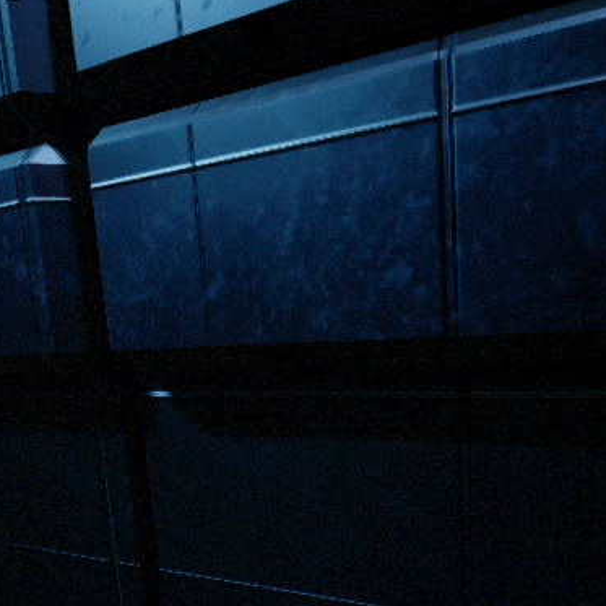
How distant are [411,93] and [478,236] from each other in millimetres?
400

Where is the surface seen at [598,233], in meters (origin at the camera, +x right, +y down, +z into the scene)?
(0.68, -0.15, 1.24)

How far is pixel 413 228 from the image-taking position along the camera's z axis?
1.41 m

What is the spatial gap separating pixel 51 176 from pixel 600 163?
1.75m

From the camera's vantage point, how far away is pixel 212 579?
1.94 meters

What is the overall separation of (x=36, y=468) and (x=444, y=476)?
72.6 inches

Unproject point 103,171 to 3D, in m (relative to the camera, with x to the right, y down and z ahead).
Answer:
(-0.66, -0.42, 1.82)

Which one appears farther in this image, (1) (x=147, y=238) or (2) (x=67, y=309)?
(2) (x=67, y=309)

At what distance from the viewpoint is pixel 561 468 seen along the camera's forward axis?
1.45 meters

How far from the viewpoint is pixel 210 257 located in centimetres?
166

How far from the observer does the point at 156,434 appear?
2.03m

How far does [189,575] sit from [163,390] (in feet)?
2.54

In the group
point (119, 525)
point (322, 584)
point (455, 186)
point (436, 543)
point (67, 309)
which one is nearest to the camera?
point (455, 186)

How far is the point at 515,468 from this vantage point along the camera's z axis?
150 centimetres

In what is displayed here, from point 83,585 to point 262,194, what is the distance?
1.95 m

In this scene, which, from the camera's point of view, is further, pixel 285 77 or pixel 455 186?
pixel 285 77

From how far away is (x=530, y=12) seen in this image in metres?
1.51

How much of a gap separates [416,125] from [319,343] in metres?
0.62

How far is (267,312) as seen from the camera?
5.20 ft

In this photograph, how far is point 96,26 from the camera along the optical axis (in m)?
1.81

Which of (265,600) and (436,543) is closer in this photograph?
(436,543)

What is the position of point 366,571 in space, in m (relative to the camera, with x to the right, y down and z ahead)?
(0.22, 0.93, 1.69)

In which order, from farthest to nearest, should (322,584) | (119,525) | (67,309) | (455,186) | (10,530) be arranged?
1. (10,530)
2. (119,525)
3. (67,309)
4. (322,584)
5. (455,186)
